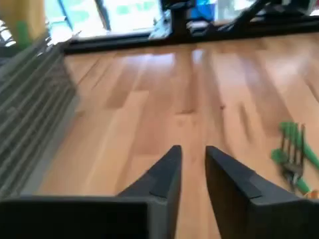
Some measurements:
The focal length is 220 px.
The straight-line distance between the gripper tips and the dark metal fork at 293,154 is 19 centimetres.
